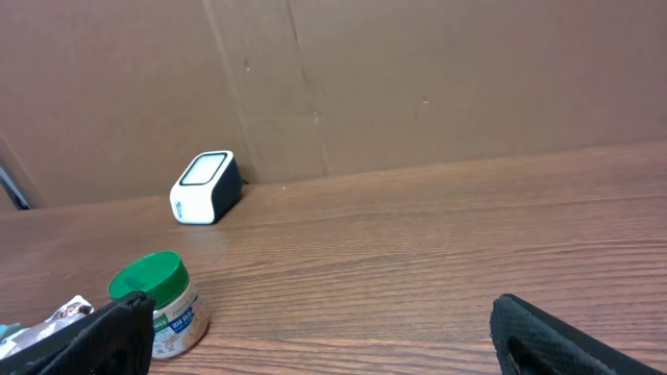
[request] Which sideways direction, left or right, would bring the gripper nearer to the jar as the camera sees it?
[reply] left
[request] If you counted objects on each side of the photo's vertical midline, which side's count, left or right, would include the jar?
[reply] left
